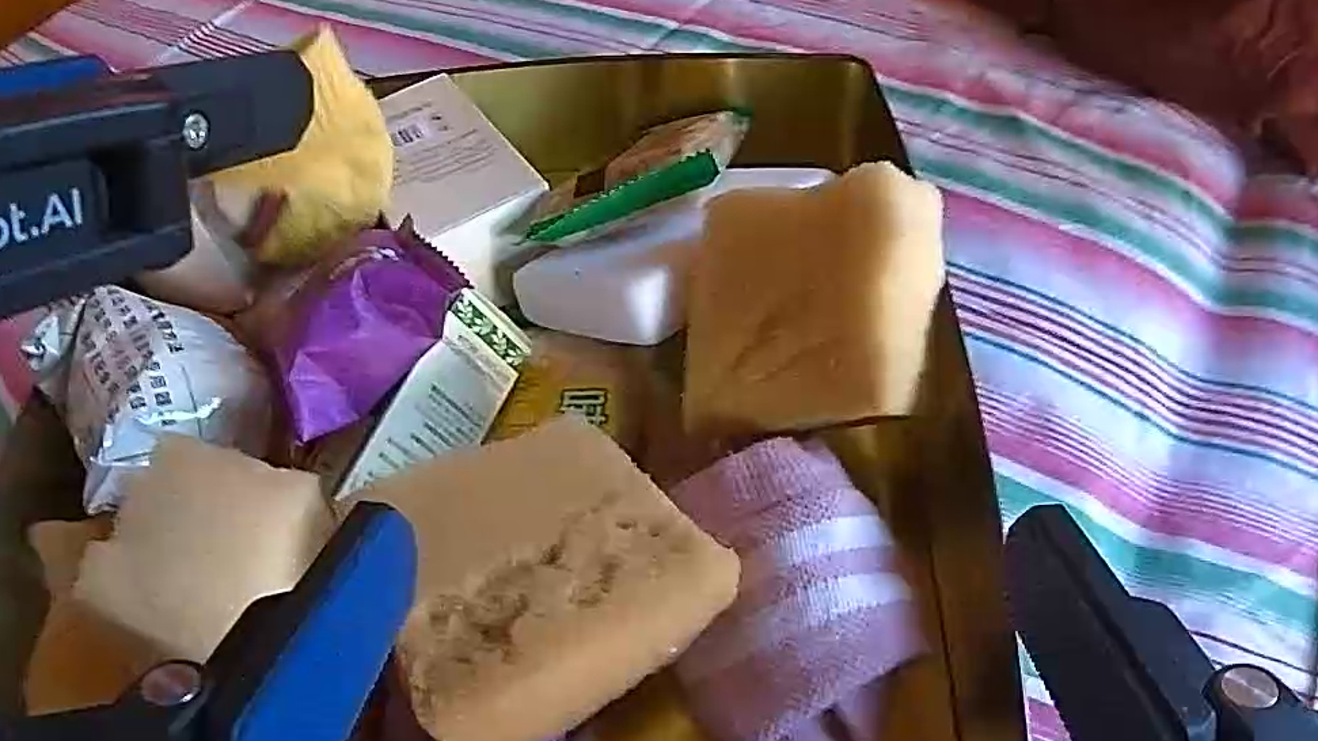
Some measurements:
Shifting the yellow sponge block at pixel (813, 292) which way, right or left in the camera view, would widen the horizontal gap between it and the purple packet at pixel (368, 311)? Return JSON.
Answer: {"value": "right"}
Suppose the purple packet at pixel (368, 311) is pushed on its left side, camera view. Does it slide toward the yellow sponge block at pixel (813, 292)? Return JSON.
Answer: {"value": "yes"}
